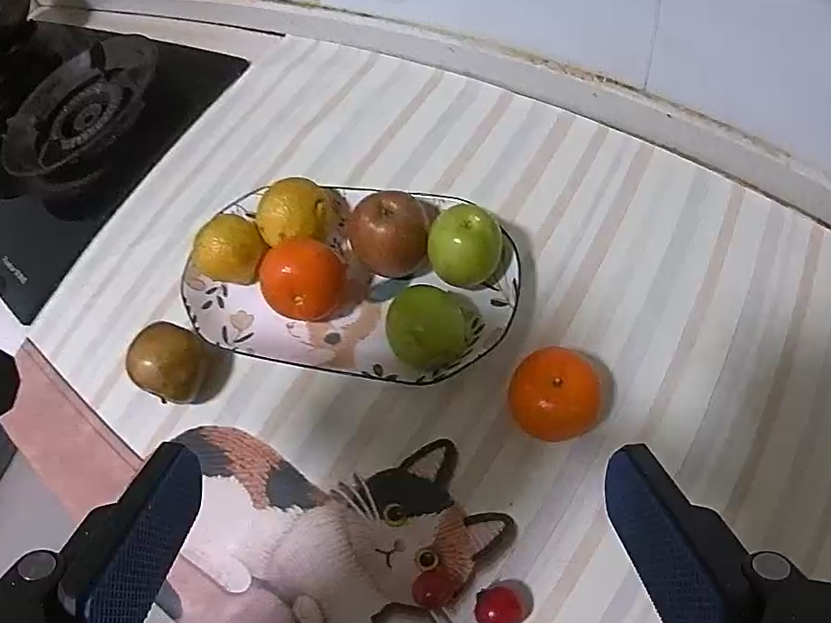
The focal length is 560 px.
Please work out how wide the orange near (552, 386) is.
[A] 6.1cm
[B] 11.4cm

A

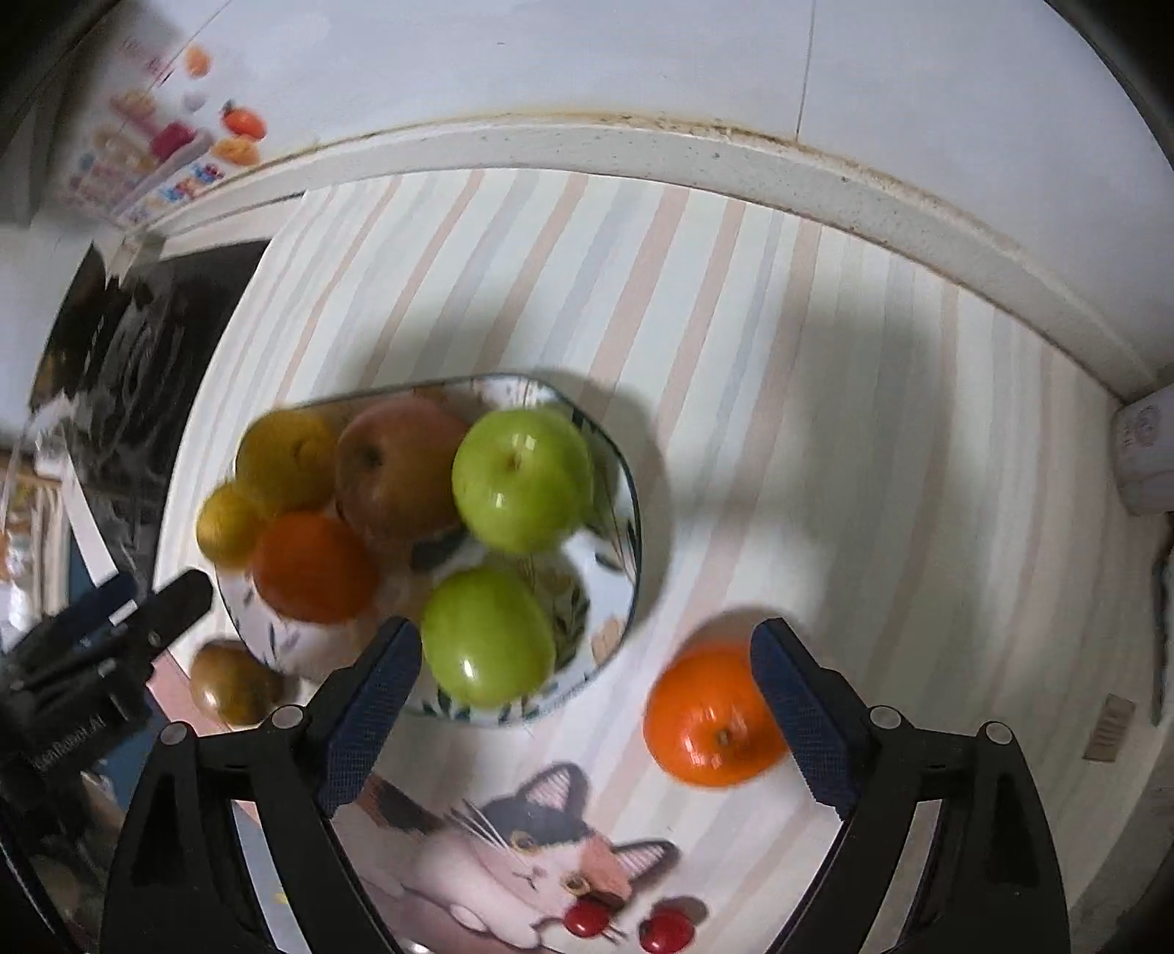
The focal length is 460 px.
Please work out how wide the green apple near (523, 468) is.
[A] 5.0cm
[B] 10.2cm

A

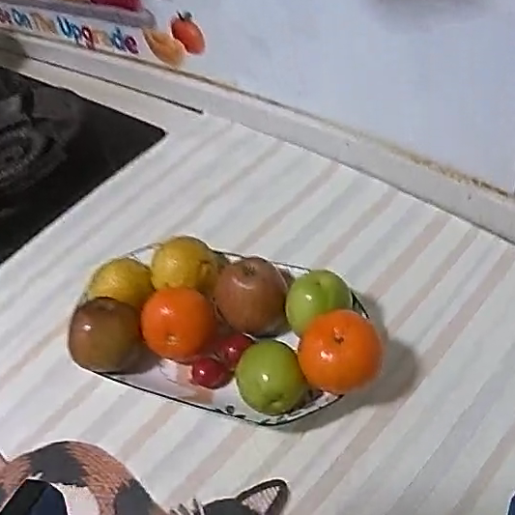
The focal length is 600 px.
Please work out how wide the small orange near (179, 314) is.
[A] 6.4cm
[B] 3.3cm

A

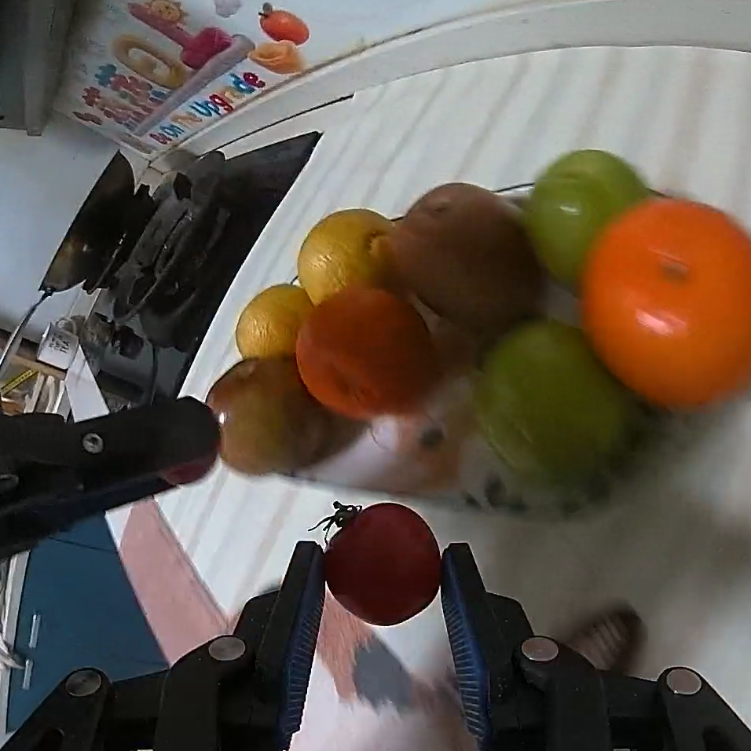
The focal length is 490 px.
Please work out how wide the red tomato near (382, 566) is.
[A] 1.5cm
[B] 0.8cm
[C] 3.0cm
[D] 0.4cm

C

